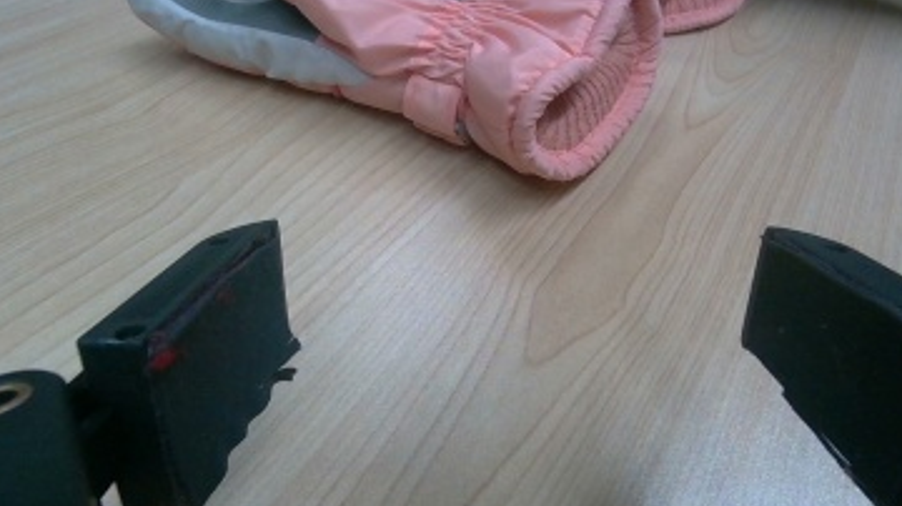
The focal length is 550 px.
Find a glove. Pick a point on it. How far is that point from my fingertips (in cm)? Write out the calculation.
Where the fingertips would meet: at (512, 269), depth ≈ 11.4 cm
Glove: at (514, 71), depth ≈ 15.8 cm
Forward = object depth - fingertip depth = 15.8 - 11.4 = 4.4 cm
Right of the fingertips ≈ 0.5 cm
Down from the fingertips ≈ -5.5 cm
Distance = sqrt(forward^2 + right^2 + down^2) = sqrt(4.4^2 + 0.5^2 + (-5.5)^2) = 7.1 cm
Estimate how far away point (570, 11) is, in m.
0.17
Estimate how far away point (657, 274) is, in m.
0.16
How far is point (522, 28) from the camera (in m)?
0.17
